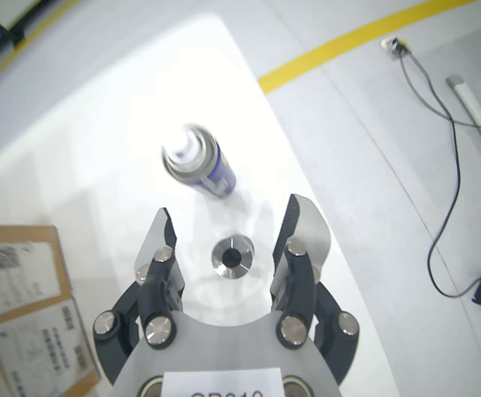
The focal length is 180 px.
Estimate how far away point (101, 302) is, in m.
0.229
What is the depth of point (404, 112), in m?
0.747
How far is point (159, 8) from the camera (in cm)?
110.2
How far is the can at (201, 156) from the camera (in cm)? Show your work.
Physical span ≈ 4.3 cm
Endpoints: (190, 185), (210, 133)
Apparent span = sqrt((210 - 190)^2 + (185 - 133)^2) = 56 px
Depth = focal length * physical span / apparent span = 180 * 4.3 / 56 = 13.8 cm
